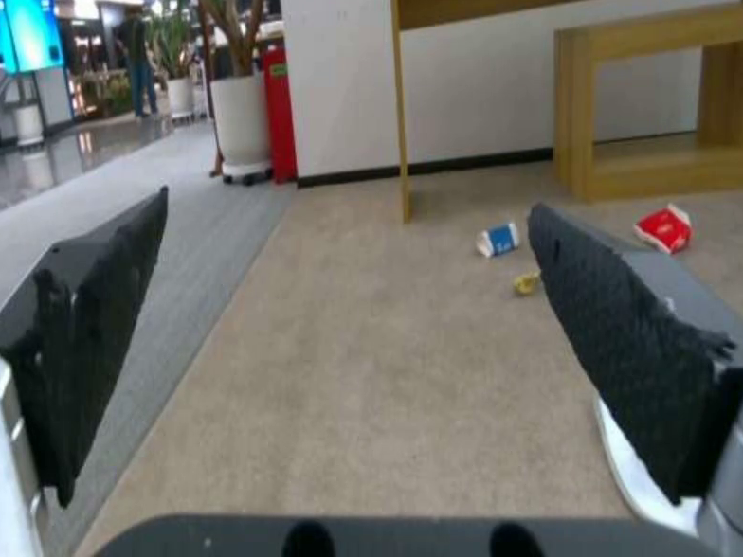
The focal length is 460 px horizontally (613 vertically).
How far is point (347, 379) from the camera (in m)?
0.923
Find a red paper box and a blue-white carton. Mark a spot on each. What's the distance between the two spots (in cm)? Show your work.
Red paper box: pixel (665, 226), depth ≈ 119.5 cm
Blue-white carton: pixel (498, 238), depth ≈ 130.8 cm
Difference in the image plane ≈ 39.8 cm
Depth difference = 130.8 − 119.5 = 11.3 cm
Straight-line distance = √(difference in the image plane² + depth difference²) = √(39.8² + 11.3²) = 41.4 cm
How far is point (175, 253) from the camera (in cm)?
173.6
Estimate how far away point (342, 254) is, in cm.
147.6
